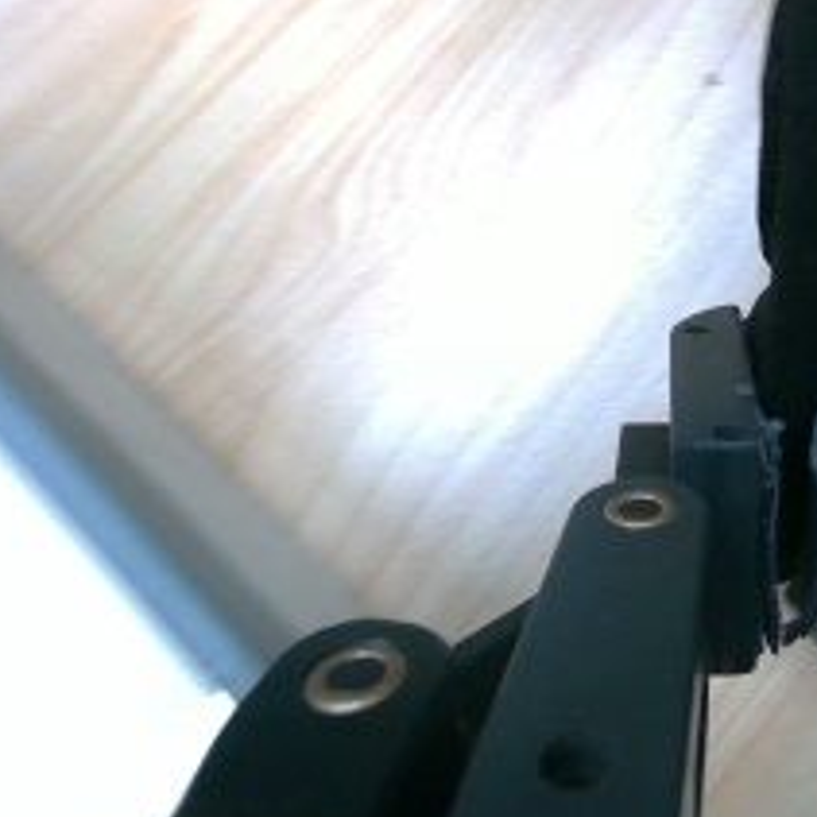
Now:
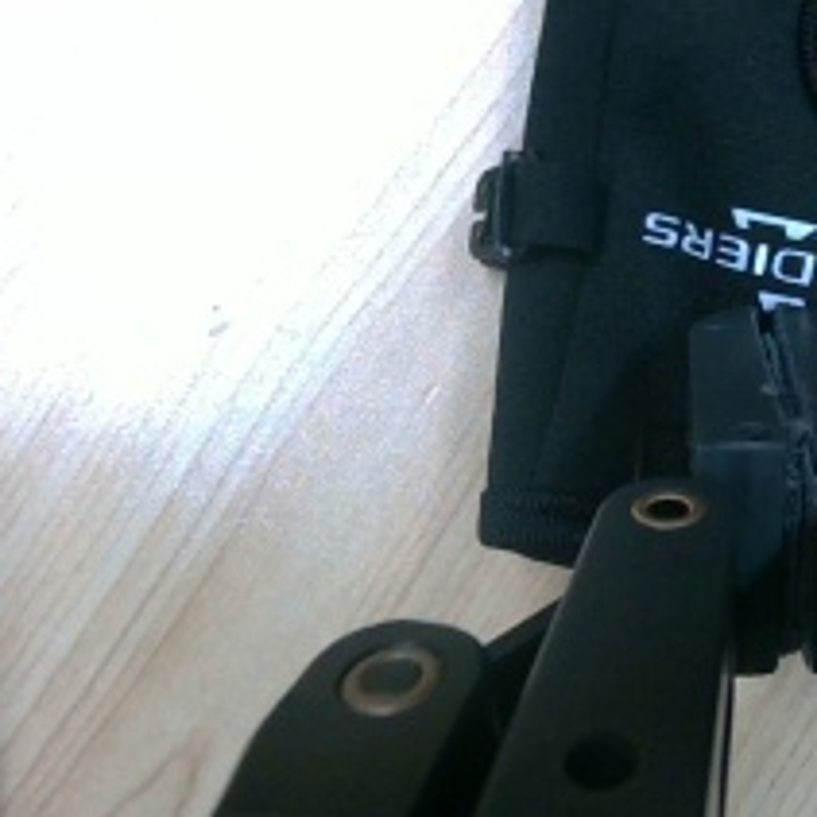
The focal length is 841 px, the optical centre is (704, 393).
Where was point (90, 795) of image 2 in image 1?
out of view
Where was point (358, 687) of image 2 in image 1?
on the gripper
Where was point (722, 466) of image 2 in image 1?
on the gripper
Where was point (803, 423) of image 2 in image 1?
on the gripper
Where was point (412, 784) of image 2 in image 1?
on the gripper
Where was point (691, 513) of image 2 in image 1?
on the gripper
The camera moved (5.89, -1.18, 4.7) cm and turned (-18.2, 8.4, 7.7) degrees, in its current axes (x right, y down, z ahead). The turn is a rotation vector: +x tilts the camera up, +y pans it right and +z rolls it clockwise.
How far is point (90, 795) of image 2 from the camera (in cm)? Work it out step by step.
Match in image 1: out of view, so can't triangulate
Depth ~ 11.3 cm
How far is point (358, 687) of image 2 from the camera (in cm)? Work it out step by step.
Match in image 1: it moves with the camera, so can't triangulate
Depth ~ 6.0 cm
